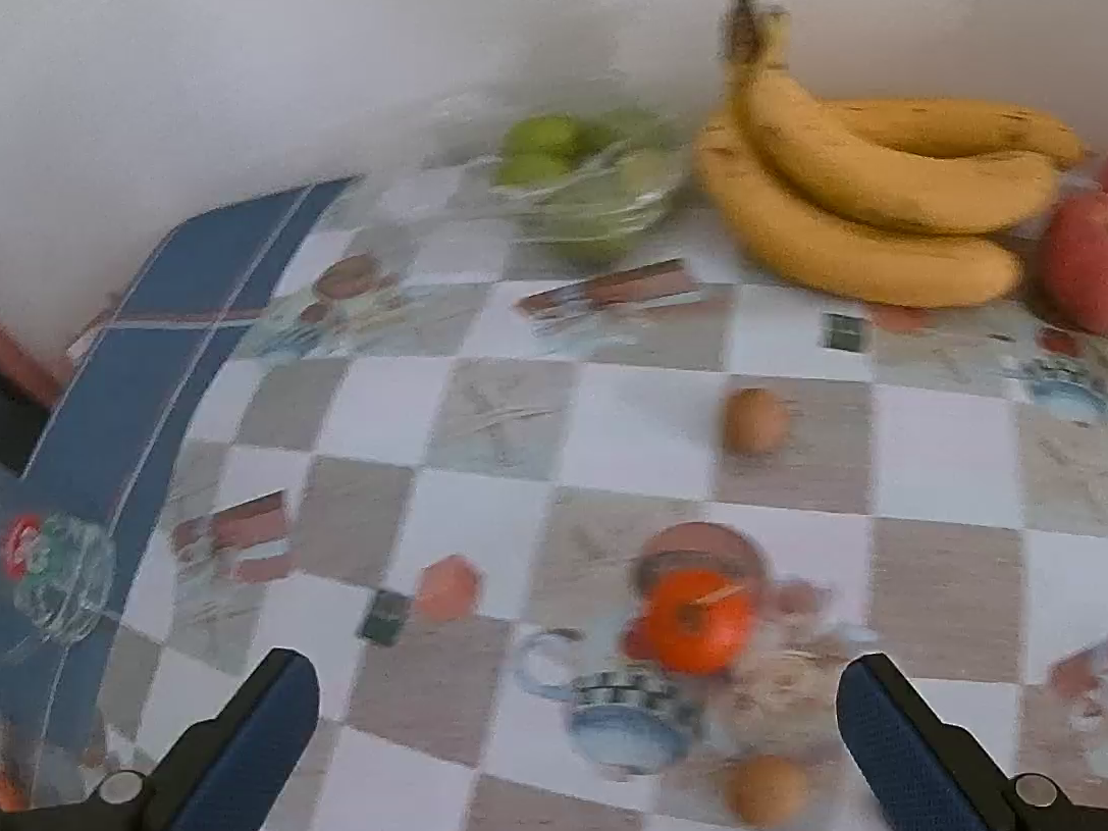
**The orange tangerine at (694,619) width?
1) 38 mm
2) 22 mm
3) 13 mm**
1

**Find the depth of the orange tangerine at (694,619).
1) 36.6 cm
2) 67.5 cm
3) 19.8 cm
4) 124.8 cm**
3

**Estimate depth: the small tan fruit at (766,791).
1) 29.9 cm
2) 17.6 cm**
2

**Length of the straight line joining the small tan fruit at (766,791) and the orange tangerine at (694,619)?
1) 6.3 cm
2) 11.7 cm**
1

